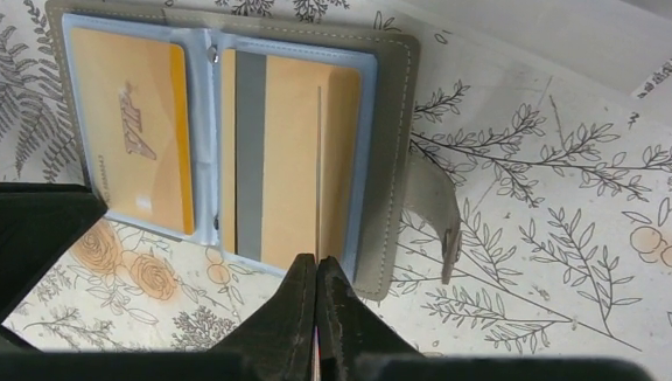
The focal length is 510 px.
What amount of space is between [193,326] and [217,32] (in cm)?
15.2

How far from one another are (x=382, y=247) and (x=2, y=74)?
206 millimetres

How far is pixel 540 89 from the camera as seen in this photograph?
0.529ft

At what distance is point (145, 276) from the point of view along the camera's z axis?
259 mm

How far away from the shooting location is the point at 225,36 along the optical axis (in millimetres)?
185

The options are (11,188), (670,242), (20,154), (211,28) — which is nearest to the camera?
(670,242)

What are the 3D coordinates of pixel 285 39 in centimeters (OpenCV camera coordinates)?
(-1.8, -5.3, 17.9)

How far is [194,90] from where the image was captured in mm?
195

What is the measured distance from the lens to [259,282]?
0.764 feet

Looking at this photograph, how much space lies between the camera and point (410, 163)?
185 mm

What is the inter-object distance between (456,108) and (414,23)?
0.03 metres

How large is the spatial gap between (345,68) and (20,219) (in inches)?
6.16

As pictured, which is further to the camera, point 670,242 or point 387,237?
point 387,237

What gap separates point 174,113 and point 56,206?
0.08 m

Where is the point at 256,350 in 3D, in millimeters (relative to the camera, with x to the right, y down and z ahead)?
(-13, 25, 78)

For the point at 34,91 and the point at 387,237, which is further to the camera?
the point at 34,91

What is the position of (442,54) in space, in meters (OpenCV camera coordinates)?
(0.035, -0.045, 0.168)

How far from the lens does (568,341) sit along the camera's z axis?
0.19 metres

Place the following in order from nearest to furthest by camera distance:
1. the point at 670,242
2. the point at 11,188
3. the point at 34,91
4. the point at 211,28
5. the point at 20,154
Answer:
the point at 670,242, the point at 211,28, the point at 11,188, the point at 34,91, the point at 20,154

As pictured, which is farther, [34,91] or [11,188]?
[34,91]

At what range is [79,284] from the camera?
0.28m

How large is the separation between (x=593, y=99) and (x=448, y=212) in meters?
0.06

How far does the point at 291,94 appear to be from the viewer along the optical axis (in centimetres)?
17.7
